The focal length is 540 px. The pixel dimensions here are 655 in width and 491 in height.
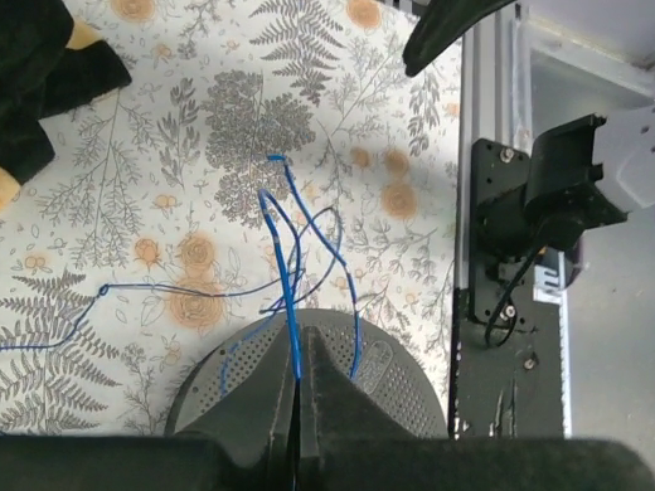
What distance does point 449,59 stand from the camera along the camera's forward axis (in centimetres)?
61.6

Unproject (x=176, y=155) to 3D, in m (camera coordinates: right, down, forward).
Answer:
(-0.128, -0.076, 0.459)

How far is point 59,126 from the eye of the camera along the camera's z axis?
430 mm

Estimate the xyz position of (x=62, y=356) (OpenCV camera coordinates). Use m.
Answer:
(-0.191, 0.080, 0.379)

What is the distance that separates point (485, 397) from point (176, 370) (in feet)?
0.911

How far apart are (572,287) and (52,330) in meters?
0.495

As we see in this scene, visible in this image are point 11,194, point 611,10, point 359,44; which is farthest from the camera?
point 611,10

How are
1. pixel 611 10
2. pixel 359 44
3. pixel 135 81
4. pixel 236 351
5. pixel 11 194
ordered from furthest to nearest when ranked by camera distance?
pixel 611 10 → pixel 359 44 → pixel 135 81 → pixel 11 194 → pixel 236 351

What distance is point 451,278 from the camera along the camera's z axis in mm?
524

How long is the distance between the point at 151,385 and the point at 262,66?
12.23 inches

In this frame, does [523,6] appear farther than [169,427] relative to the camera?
Yes

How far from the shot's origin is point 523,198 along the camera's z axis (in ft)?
1.607

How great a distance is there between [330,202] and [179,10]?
0.228 metres

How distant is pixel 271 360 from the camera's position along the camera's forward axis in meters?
0.111

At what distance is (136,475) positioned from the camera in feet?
0.103

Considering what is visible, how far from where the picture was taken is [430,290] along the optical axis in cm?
51.2

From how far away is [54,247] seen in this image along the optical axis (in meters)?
0.400

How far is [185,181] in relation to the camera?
1.492 ft

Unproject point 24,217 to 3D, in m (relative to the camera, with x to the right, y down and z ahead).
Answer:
(-0.228, -0.021, 0.399)

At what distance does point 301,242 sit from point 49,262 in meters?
0.202

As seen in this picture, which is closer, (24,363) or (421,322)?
(24,363)

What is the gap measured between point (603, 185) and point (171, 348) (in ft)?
1.136
